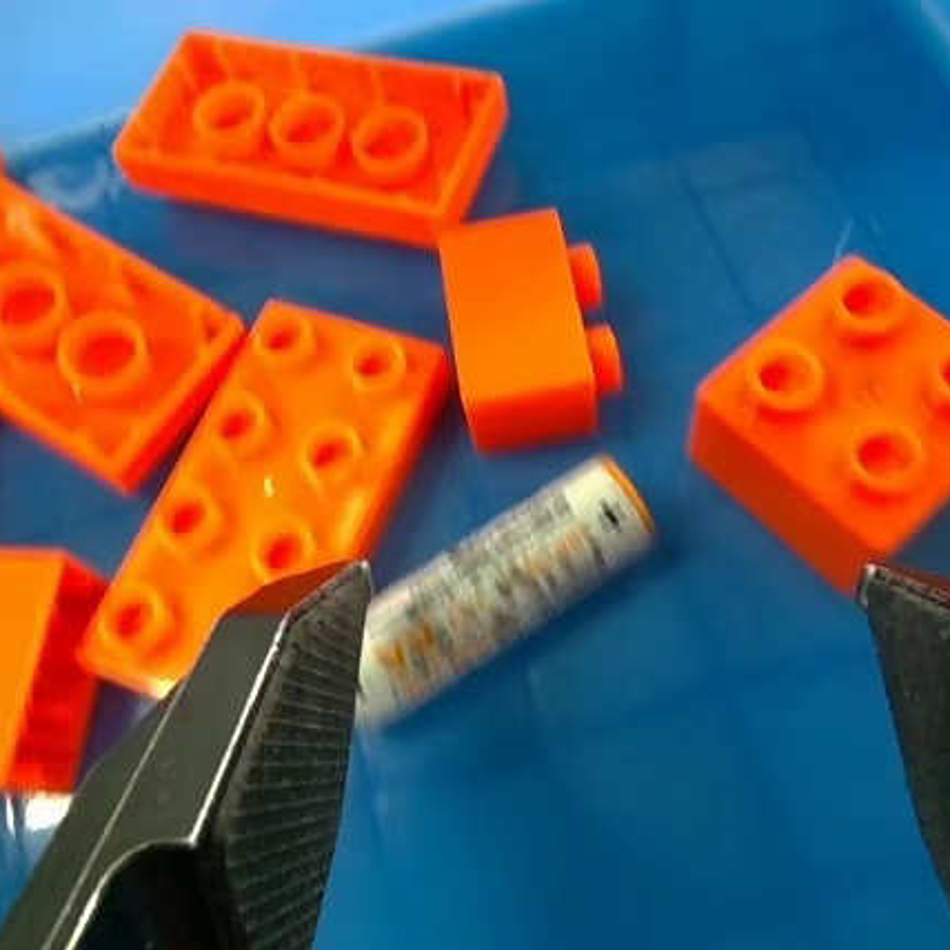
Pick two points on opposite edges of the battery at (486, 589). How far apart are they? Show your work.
Actual span ≈ 1.4 cm
Edge pixels: (458, 546), (519, 638)
Span in the image = √((519 − 458)² + (638 − 546)²) = 110 px
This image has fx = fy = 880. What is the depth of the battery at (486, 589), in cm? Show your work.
Depth = focal length × actual span ÷ span in the image = 880 × 1.4 ÷ 110 = 11.2 cm
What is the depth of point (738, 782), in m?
0.108
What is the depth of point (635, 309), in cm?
13.5
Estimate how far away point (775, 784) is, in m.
0.107
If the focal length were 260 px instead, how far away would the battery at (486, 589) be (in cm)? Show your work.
Depth = focal length × actual span ÷ span in the image = 260 × 1.4 ÷ 110 = 3.3 cm
